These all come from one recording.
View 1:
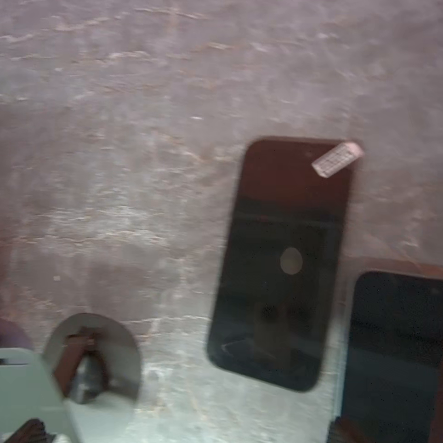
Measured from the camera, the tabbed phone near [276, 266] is 199 mm away.
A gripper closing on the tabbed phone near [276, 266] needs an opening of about 71 mm.
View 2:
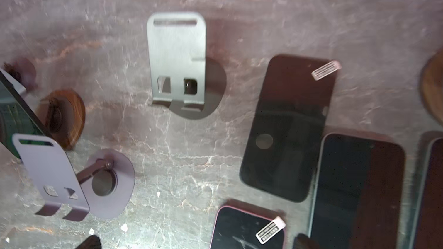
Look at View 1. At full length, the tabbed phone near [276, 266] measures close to 149 mm.
